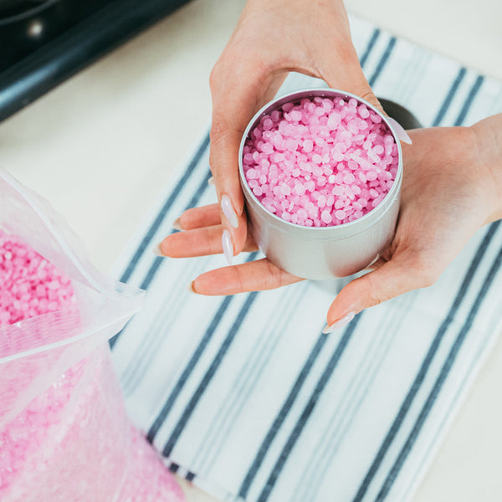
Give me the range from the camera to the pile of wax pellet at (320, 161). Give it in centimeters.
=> Approximately 43.8 centimeters
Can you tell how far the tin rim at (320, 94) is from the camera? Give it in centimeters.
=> Approximately 45.6 centimeters
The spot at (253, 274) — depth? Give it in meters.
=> Approximately 0.565 meters
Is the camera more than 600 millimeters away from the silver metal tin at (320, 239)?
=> No
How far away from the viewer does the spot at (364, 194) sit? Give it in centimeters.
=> Approximately 43.9 centimeters
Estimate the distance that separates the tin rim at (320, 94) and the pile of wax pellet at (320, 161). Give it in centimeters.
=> Approximately 3.8 centimeters
